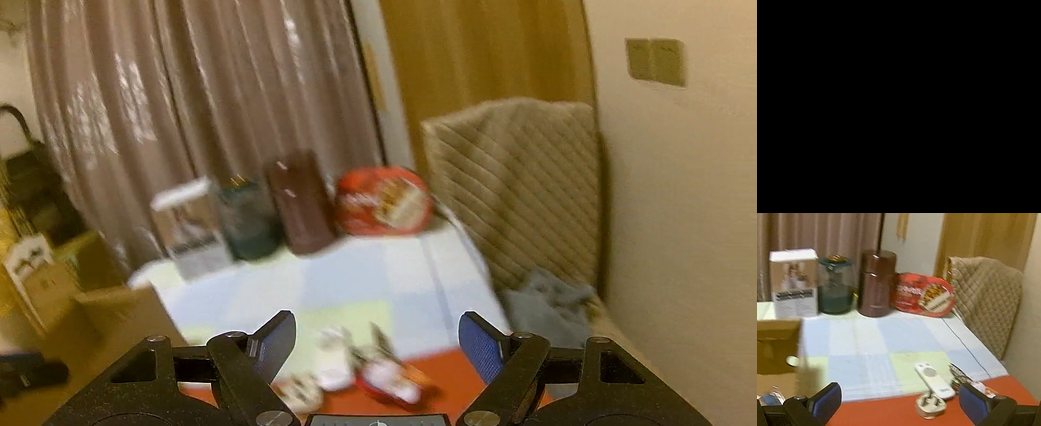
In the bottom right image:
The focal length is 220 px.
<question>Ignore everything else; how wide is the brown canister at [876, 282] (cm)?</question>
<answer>10.9 centimeters</answer>
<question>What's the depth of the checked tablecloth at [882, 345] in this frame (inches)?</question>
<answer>22.5 inches</answer>
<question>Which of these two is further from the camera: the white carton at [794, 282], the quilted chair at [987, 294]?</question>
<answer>the quilted chair</answer>
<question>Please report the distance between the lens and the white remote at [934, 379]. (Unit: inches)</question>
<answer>18.3 inches</answer>
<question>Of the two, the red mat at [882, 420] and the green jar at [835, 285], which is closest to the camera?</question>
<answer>the red mat</answer>
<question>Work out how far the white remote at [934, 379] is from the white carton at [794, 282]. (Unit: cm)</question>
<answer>44.6 centimeters</answer>
